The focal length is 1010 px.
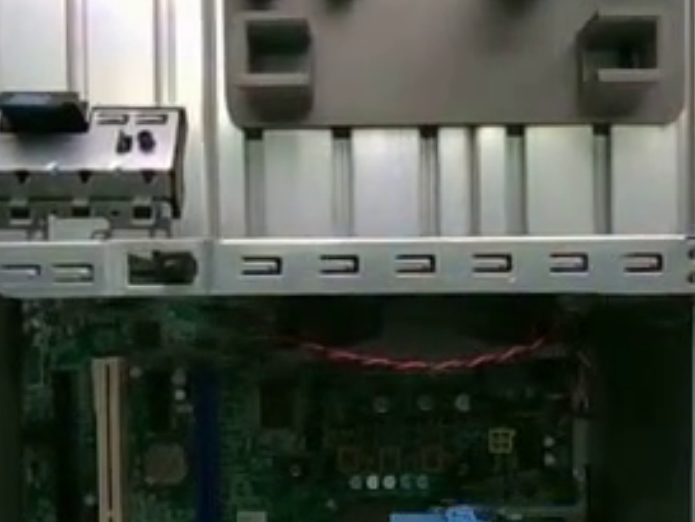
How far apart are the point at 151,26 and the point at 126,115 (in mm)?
143

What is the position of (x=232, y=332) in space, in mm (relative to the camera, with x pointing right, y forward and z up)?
(-50, 445, -32)

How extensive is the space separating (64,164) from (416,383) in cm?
18.3

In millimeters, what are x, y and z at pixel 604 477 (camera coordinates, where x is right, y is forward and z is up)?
(110, 418, -92)

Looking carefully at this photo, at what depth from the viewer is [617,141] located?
0.465 m

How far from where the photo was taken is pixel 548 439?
43.1 centimetres

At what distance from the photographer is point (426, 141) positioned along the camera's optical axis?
46.8 cm

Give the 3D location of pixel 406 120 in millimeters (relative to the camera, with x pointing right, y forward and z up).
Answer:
(27, 461, 62)

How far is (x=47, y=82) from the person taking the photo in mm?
474

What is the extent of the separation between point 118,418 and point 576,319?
203 millimetres

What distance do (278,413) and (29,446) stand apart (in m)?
0.110

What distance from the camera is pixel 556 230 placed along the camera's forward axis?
1.514ft

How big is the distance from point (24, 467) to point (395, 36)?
252mm

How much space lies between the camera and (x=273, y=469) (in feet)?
1.448

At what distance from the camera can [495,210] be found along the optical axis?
46.3cm

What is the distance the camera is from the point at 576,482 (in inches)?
17.08

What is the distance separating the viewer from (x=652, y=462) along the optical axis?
0.342 m
